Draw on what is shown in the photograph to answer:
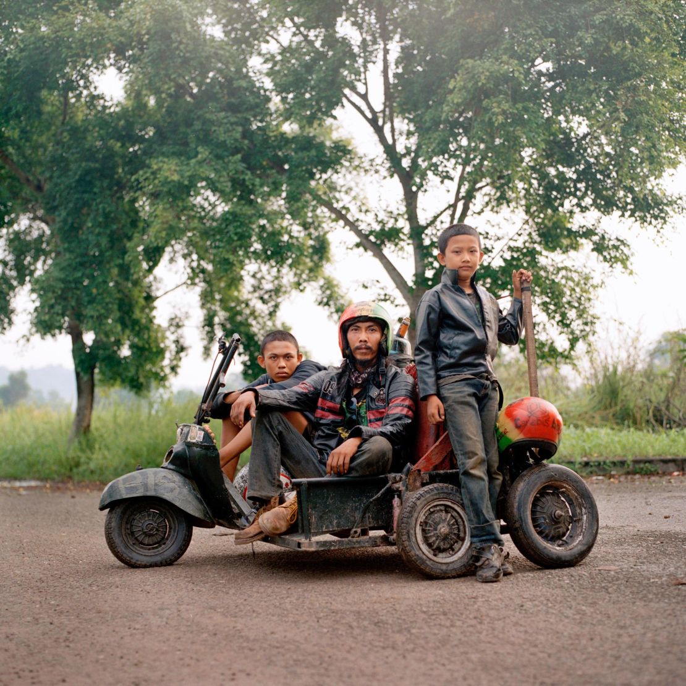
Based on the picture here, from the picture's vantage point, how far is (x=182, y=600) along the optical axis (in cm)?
473

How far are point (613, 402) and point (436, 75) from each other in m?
6.72

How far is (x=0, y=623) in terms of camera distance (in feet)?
14.2

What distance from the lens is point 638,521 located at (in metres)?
7.41

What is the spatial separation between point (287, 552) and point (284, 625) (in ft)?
8.86

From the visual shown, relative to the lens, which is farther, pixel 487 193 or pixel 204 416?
pixel 487 193

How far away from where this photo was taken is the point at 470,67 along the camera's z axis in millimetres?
12992

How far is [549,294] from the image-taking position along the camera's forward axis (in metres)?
14.5

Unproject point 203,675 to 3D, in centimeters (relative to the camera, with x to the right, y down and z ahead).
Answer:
(-52, 124, 330)

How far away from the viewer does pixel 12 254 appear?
1817 cm

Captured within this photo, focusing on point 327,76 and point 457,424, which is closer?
point 457,424

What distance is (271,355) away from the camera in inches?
254

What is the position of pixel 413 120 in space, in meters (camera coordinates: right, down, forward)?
(1.21, -3.84, 15.29)

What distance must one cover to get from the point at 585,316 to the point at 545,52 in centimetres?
430

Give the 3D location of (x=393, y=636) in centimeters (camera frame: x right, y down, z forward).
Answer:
(21, 124, 373)

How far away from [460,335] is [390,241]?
10994mm

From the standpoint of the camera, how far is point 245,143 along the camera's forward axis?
1498 cm

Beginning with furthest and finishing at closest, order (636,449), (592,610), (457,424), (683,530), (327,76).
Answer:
(327,76), (636,449), (683,530), (457,424), (592,610)

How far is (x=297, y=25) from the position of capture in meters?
15.7

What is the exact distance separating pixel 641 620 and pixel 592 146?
11445 mm

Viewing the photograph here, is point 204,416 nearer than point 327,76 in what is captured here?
Yes

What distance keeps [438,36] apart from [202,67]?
4094 mm

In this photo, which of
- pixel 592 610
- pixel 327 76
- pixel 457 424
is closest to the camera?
pixel 592 610
